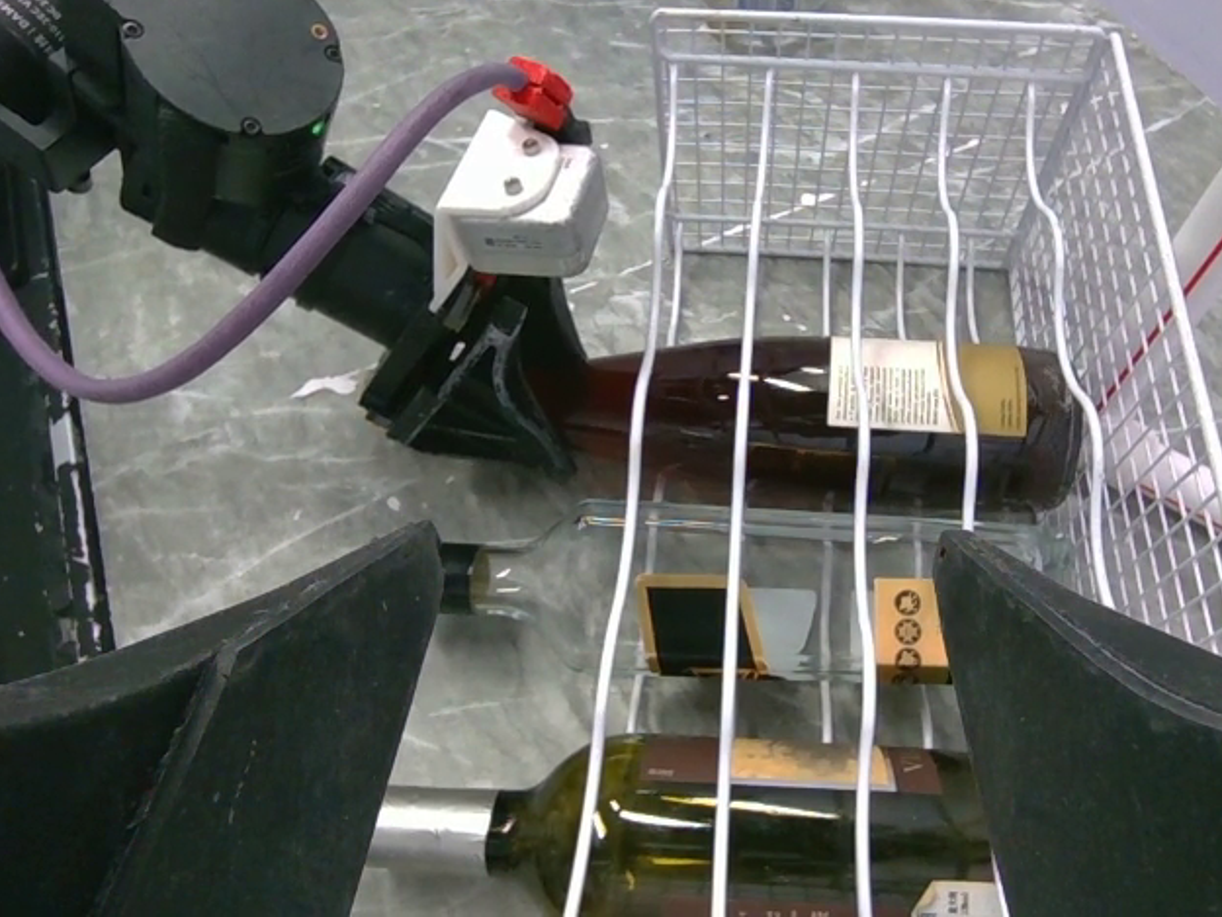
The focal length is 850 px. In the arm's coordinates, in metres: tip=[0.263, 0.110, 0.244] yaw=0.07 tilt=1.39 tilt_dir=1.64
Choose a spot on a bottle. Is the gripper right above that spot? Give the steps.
Bottle: at (495, 833)
Where the gripper would land: (694, 738)
Offset right in the image ≈ -0.067 m
Offset up in the image ≈ -0.030 m
Image right, in the arm's axes = (cos(yaw), sin(yaw)) = (cos(0.07), sin(0.07)) = (0.998, 0.070)
Image up, in the arm's axes = (-sin(yaw), cos(yaw)) = (-0.070, 0.998)
Move = offset right · image right + offset up · image up = -0.067 · (0.998, 0.070) + (-0.030) · (-0.070, 0.998) = (-0.065, -0.035) m
New position = tip + move = (0.263, 0.110) + (-0.065, -0.035) = (0.198, 0.075) m
Length of the move = √((-0.065)² + (-0.035)²) = 0.074 m
Lined up (within 0.02 m)? 0.074 ≥ 0.02, so no
